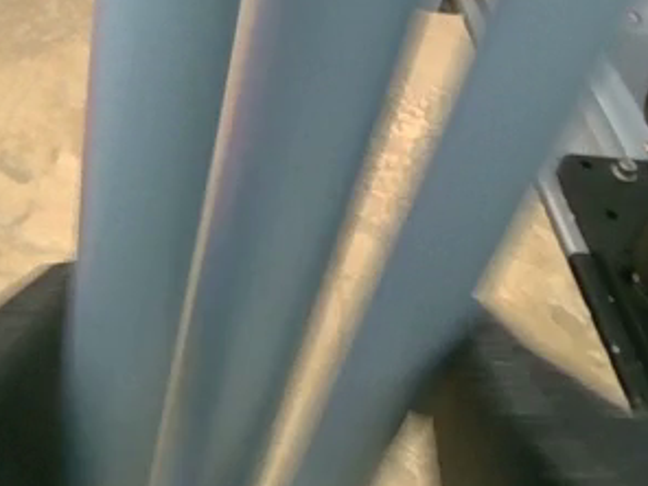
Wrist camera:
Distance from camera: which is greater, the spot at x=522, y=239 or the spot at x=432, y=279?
The spot at x=522, y=239 sits farther back.
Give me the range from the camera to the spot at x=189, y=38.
It's roughly 3 inches from the lens.
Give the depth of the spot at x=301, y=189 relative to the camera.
It's roughly 4 inches from the lens.
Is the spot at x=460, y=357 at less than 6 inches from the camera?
Yep.
